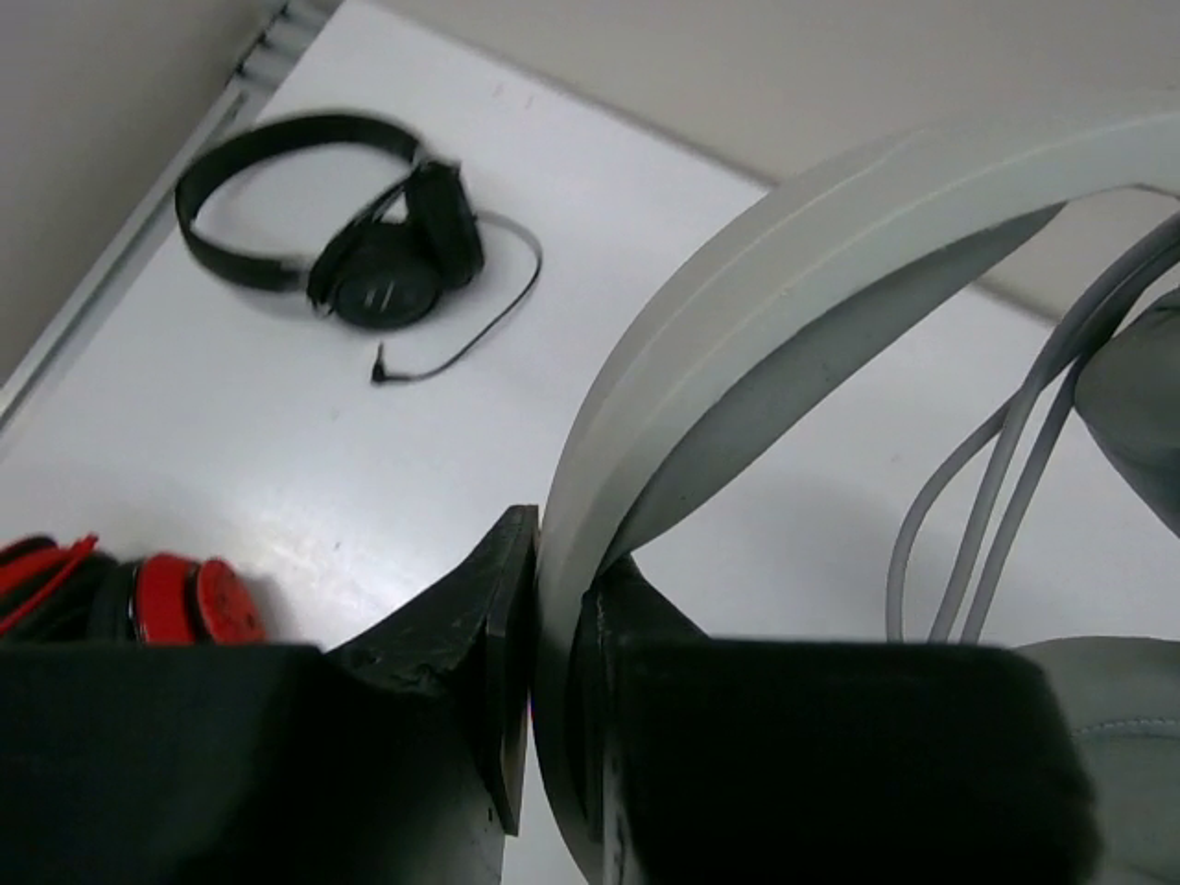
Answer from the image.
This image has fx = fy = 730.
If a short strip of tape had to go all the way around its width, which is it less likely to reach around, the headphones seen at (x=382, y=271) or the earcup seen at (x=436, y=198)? the headphones
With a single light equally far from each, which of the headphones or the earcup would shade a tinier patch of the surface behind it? the earcup
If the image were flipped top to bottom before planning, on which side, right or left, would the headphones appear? left
